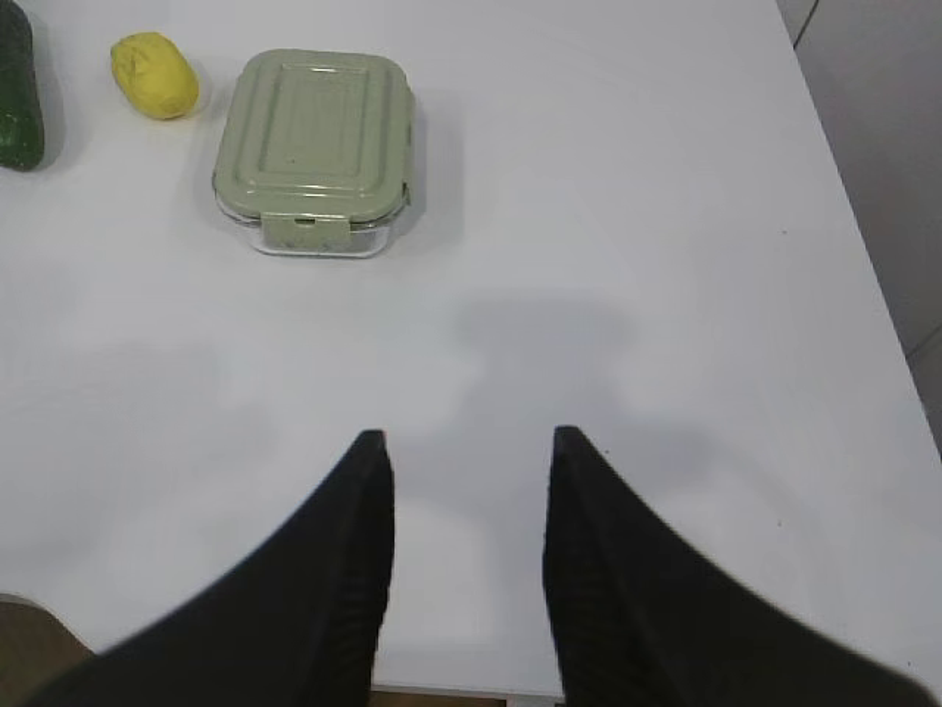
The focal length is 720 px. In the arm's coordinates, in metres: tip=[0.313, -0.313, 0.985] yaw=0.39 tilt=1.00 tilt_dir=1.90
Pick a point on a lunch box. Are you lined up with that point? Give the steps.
Lunch box: pixel (315, 149)
Where the gripper would land, going straight down: (407, 672)
Gap right in the image ≈ -0.062 m
Gap up in the image ≈ 0.259 m
Image right, in the arm's axes = (cos(yaw), sin(yaw)) = (cos(0.39), sin(0.39)) = (0.925, 0.380)
Image up, in the arm's axes = (-sin(yaw), cos(yaw)) = (-0.380, 0.925)
Move = gap right × image right + gap up × image up = -0.062 × (0.925, 0.380) + 0.259 × (-0.380, 0.925) = (-0.156, 0.216) m
New position = tip + move = (0.313, -0.313) + (-0.156, 0.216) = (0.157, -0.097) m
Distance to move = √((-0.156)² + 0.216²) = 0.266 m
Lined up (within 0.02 m)? 0.266 ≥ 0.02, so no
